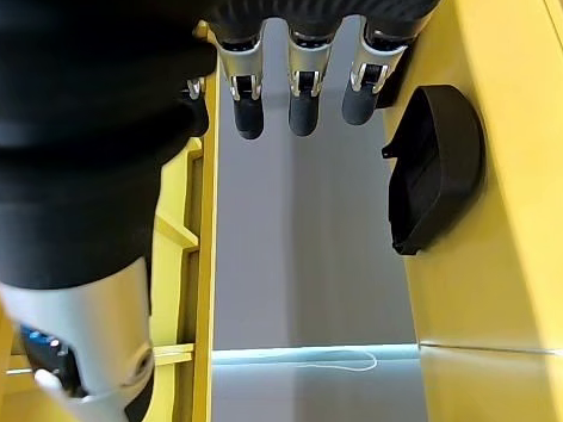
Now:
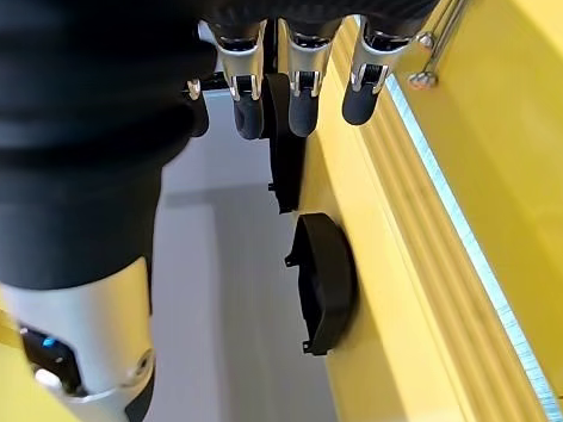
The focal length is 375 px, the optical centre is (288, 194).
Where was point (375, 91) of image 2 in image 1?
on the gripper
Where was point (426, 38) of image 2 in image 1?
out of view
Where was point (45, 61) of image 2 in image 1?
on the gripper
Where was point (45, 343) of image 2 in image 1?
on the gripper
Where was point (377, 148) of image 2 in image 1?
out of view
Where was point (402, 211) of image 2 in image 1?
out of view
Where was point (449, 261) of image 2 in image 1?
out of view
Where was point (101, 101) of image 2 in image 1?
on the gripper
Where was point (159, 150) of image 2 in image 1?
on the gripper
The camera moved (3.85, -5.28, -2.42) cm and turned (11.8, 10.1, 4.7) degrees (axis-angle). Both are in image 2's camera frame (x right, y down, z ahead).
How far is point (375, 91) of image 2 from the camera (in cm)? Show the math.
Same point in image 1: it moves with the camera, so can't triangulate
Depth by eye ≈ 15.3 cm
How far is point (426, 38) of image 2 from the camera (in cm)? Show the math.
Same point in image 1: out of view, so can't triangulate
Depth by eye ≈ 73.2 cm
